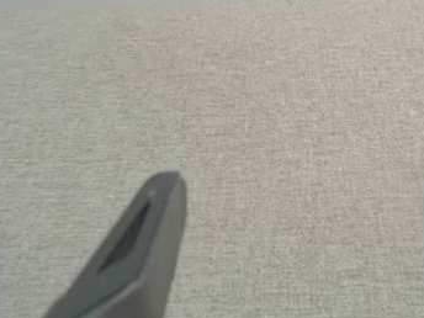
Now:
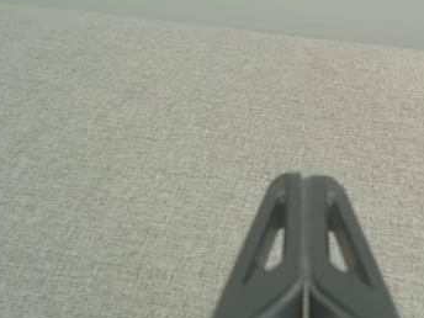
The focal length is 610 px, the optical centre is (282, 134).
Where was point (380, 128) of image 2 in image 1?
[175, 82]
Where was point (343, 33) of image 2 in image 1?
out of view
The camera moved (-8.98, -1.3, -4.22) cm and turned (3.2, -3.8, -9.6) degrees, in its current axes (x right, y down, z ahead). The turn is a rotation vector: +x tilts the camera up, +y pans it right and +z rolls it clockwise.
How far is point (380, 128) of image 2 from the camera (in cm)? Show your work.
Same point in image 1: (175, 82)
Lens distortion: small
With the camera's turn undone = (175, 82) rotated by (-3.2, 3.8, 9.6) degrees = (224, 103)
Disparity in x = 224 - 380 = -156 px
Pixels from centre = 224 - 282 = -58 px
Depth = (focal length · move right - pixels from centre · move ahead) / disparity = (610 · (-8.98) - (-58) · (-4.22)) / (-156) = (-5477.8 - 244.76) / (-156) = -5722.56 / (-156) = 36.7 cm
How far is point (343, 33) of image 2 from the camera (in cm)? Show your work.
Same point in image 1: out of view, so can't triangulate
Estimated depth ≈ 69.5 cm
